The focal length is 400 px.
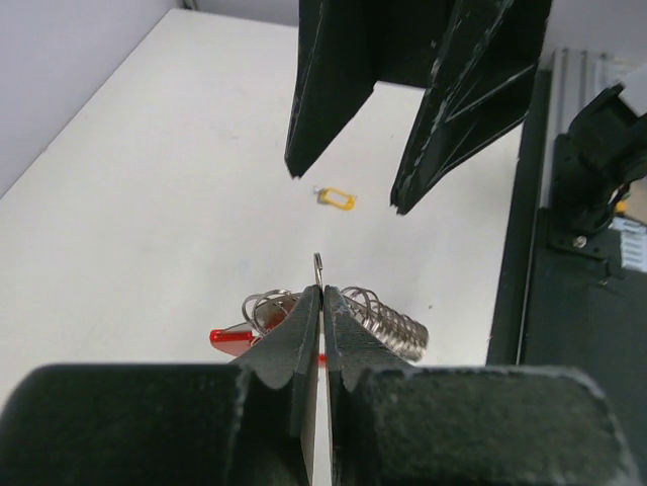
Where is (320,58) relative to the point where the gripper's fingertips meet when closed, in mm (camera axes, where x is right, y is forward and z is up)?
(0, 18, 98)

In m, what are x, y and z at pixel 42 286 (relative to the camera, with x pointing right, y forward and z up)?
(-0.364, 0.505, -0.047)

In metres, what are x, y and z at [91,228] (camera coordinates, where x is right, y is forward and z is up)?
(-0.325, 0.546, 0.029)

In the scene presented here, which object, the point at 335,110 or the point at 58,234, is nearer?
the point at 335,110

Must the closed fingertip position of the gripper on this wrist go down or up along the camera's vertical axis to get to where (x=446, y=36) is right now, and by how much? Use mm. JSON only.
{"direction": "up", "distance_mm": 91}

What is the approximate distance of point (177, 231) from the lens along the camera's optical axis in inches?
21.09

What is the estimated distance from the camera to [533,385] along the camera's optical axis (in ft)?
0.107

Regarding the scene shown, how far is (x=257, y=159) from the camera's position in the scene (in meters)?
0.590

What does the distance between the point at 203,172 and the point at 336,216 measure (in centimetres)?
21.1

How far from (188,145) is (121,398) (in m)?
0.635

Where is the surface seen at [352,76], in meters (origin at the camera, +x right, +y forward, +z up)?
(0.013, 0.190, 0.083)

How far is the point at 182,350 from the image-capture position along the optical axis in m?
0.455

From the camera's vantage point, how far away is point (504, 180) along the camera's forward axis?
54.8cm

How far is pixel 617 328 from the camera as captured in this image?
43.5 cm

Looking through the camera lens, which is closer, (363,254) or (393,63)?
(393,63)

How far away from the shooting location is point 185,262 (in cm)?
51.1

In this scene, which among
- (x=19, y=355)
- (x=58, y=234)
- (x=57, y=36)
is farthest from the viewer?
(x=57, y=36)

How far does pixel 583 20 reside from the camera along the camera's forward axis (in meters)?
0.627

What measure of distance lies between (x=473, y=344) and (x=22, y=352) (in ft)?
1.719

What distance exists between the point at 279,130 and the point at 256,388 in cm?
61.6

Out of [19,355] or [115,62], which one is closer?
[19,355]

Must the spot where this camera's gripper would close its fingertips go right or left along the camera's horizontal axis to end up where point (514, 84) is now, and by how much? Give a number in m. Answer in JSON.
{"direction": "right", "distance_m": 0.082}

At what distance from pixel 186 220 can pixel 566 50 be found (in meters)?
0.683

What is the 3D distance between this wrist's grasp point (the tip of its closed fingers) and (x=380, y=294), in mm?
335

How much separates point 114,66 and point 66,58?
3.92 inches

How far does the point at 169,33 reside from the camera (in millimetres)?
753

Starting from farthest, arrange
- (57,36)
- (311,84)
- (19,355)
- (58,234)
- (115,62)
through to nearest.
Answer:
(115,62) → (57,36) → (58,234) → (19,355) → (311,84)
